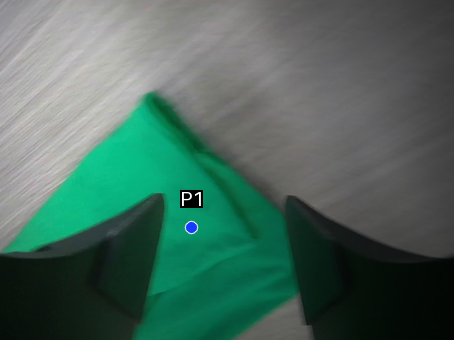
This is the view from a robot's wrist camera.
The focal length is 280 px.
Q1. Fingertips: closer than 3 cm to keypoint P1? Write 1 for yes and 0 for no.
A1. 0

